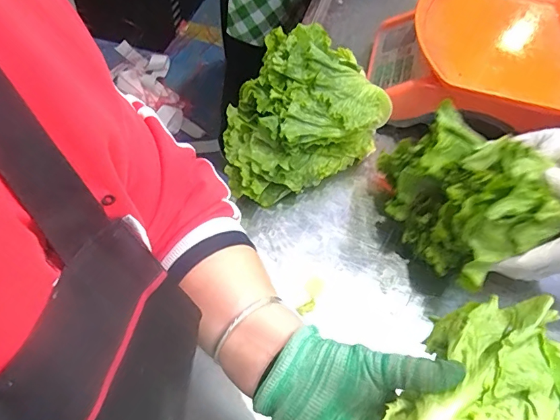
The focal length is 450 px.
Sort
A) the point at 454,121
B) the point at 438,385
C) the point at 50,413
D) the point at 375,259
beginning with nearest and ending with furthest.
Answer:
the point at 50,413 → the point at 438,385 → the point at 454,121 → the point at 375,259

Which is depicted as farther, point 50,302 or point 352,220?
point 352,220

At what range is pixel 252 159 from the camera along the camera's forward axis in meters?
0.561

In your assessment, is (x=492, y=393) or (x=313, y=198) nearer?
(x=492, y=393)

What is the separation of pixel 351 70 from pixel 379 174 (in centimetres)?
14.5

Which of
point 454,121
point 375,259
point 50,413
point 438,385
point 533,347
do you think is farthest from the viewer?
point 375,259

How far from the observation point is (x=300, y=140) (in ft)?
1.804

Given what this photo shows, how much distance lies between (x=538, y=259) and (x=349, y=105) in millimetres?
276

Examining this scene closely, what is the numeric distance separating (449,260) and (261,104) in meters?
0.297

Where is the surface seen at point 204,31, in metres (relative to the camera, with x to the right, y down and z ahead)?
(-0.383, -0.905, 2.269)

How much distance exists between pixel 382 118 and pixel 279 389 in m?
0.414

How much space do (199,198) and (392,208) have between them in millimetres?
278

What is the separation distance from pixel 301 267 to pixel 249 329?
0.229m

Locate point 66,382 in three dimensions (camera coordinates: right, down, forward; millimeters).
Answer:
(-97, 78, 202)

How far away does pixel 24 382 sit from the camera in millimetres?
188

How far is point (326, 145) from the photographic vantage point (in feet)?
1.892

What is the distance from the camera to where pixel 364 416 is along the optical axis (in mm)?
289

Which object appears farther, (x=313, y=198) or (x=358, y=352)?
(x=313, y=198)

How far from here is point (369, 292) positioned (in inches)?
20.78

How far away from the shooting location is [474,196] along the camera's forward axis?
447 mm

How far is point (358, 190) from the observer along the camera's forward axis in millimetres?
619

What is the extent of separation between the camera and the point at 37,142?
200mm

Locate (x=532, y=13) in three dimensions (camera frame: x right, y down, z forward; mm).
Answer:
(392, -305, 706)
